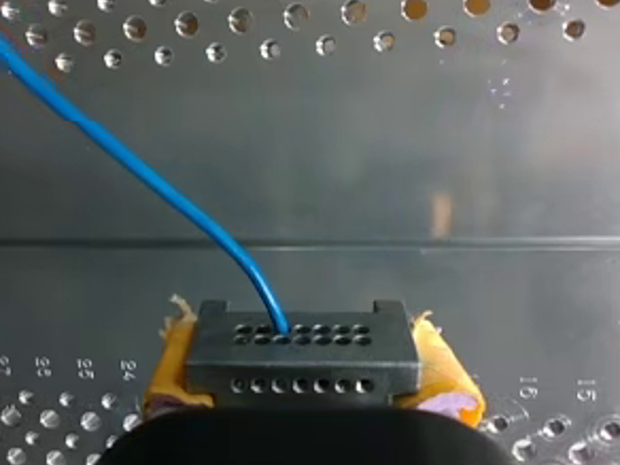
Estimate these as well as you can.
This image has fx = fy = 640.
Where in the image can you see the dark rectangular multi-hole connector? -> x=306, y=353
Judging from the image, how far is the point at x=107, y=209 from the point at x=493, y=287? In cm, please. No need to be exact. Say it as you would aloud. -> Fifteen centimetres
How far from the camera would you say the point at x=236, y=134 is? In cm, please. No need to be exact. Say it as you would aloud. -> Twenty-four centimetres
